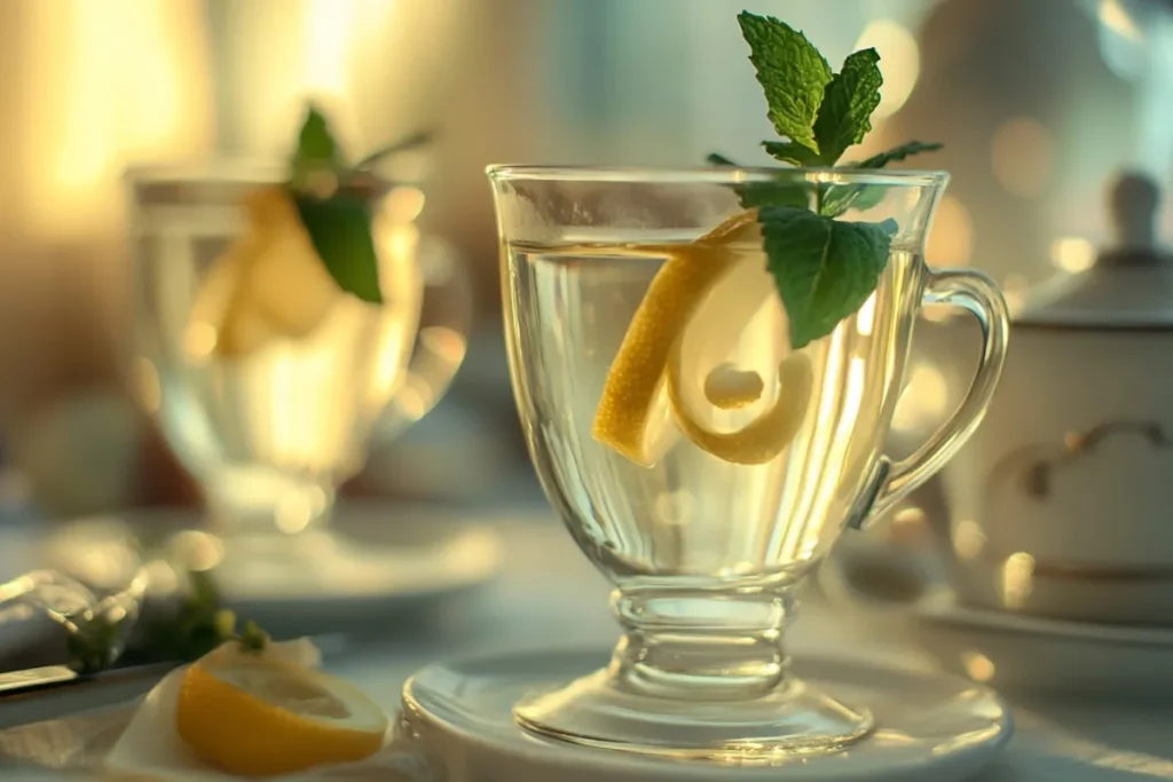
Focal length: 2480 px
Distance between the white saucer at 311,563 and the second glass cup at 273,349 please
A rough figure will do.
about 7 cm
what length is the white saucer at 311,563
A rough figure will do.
about 13 cm
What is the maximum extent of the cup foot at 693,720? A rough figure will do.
about 7 cm
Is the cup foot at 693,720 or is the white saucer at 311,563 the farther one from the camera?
the white saucer
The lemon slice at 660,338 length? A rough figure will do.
about 5 cm
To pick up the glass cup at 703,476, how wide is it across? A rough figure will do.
about 11 cm
